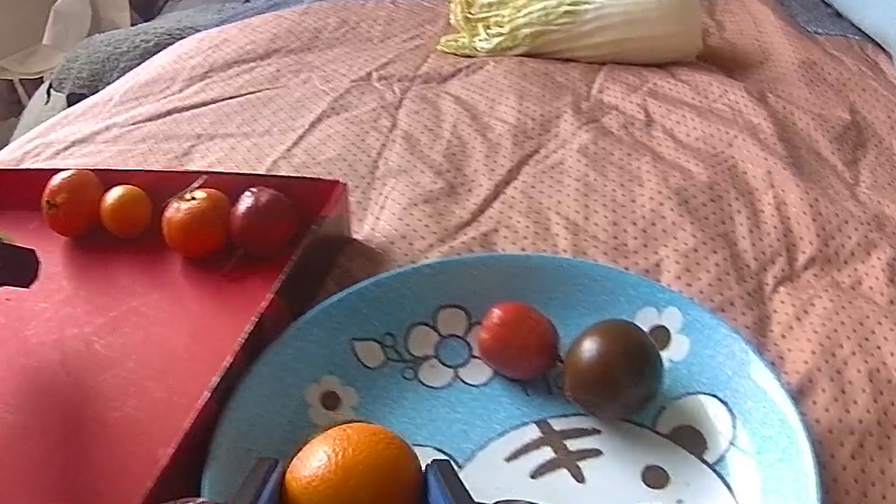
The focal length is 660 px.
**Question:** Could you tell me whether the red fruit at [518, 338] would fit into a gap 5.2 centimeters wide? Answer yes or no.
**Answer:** Yes

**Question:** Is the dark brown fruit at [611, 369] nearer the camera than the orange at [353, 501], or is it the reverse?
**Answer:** The orange

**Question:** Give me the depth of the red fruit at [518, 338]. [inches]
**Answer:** Approx. 9.4 inches

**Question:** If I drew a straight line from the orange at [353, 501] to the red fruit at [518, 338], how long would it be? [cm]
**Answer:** Approx. 13.4 centimeters

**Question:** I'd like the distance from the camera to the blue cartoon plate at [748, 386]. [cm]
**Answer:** Approx. 20.6 centimeters

